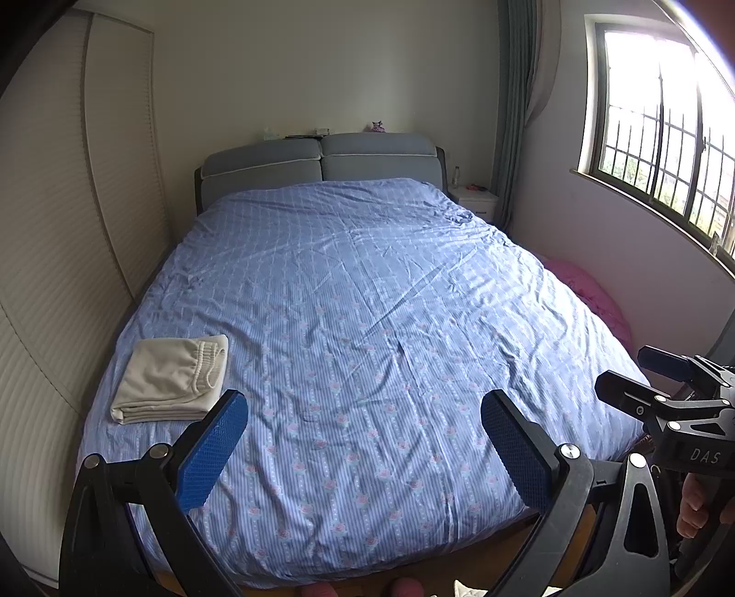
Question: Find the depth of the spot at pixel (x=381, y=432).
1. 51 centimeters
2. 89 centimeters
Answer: 1

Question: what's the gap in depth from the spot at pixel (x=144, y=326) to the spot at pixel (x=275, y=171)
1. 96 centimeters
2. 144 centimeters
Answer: 1

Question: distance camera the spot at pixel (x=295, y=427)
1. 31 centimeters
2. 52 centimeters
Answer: 2

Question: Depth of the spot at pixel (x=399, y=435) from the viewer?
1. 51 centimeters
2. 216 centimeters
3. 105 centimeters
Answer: 1

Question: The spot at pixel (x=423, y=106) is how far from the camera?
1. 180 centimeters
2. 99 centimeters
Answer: 1

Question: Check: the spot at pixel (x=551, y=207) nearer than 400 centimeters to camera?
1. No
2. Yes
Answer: 2

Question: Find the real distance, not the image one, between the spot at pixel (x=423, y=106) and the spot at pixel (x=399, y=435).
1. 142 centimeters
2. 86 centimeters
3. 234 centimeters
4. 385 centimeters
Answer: 3

